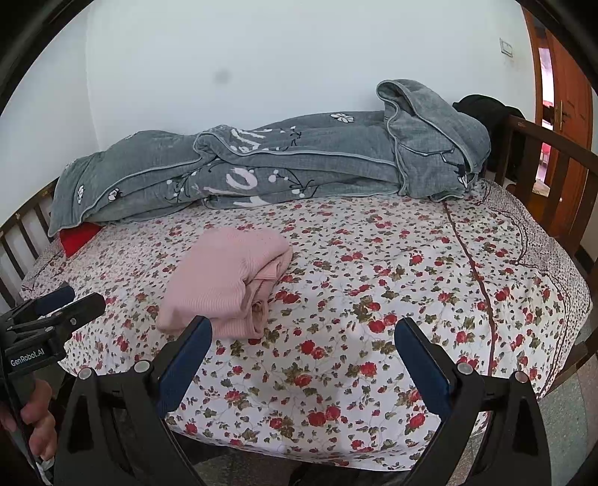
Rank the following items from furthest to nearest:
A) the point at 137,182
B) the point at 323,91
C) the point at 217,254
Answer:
the point at 323,91 > the point at 137,182 > the point at 217,254

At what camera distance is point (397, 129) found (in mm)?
552

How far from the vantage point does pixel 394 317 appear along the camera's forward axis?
29.7 cm

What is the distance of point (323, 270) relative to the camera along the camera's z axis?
407mm

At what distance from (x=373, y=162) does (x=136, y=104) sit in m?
1.118

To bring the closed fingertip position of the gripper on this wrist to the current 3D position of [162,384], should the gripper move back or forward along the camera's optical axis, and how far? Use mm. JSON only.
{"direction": "back", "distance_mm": 68}

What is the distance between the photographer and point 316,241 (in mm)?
488

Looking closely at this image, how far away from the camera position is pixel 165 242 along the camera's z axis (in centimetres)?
57.5

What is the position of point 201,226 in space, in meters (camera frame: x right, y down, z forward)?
(-0.297, -0.082, 0.622)

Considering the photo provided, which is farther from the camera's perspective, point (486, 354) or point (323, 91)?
point (323, 91)

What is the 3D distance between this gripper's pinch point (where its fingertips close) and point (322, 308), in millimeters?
207

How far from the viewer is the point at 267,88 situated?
738mm

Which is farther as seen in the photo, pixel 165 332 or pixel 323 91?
pixel 323 91

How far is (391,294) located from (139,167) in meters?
0.846

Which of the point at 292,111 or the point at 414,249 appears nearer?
the point at 414,249

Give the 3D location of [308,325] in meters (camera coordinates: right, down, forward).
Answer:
(0.007, 0.098, 0.309)

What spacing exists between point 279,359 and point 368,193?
52.4 cm

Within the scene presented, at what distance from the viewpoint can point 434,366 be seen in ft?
0.237

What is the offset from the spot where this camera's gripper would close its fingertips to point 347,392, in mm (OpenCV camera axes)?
(54, 136, 118)

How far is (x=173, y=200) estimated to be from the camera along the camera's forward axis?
2.225 ft

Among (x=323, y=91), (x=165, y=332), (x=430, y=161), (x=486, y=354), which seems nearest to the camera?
(x=486, y=354)

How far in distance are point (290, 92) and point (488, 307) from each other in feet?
3.078

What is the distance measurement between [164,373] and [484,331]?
373mm

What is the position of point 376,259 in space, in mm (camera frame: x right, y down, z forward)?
(134, 9, 406)

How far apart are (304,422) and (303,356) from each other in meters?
0.092

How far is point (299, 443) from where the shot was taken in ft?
0.709

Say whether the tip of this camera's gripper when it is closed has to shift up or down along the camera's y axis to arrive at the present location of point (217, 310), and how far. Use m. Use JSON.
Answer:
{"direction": "down", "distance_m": 0.033}
